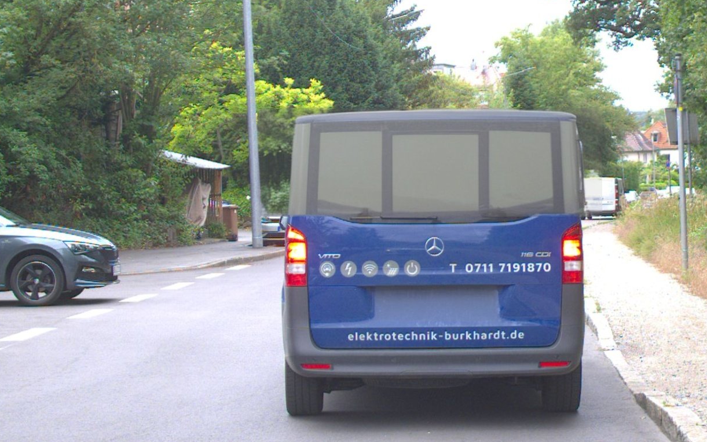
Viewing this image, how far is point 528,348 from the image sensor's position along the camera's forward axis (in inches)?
458

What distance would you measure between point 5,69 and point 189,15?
3899mm

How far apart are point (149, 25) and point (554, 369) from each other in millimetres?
27843

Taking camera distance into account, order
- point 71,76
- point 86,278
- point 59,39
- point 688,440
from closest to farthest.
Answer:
point 688,440, point 86,278, point 71,76, point 59,39

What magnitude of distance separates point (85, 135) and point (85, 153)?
4.37 meters

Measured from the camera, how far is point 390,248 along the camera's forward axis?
11.6 metres

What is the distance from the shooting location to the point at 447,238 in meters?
11.6

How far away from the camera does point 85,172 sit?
125 ft

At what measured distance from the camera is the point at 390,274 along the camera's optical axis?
11628 mm

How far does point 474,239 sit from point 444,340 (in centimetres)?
61

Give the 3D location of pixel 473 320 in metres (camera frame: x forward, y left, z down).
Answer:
(11.59, -0.70, 0.58)

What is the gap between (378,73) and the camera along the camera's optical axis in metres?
67.2

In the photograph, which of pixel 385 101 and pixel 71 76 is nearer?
pixel 71 76

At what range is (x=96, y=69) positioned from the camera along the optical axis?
3726cm

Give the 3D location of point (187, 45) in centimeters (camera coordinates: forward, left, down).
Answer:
(3863, 322, -339)

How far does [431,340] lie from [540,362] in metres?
0.65

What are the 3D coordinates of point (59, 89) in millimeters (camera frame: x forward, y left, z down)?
(37439, 5517, -2457)

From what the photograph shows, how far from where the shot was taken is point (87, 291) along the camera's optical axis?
80.6 ft

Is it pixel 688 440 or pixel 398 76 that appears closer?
pixel 688 440

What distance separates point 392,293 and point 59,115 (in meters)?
29.1

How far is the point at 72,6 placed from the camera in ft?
122

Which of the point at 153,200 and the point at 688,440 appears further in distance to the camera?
the point at 153,200

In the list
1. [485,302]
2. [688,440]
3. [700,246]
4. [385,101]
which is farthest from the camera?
[385,101]
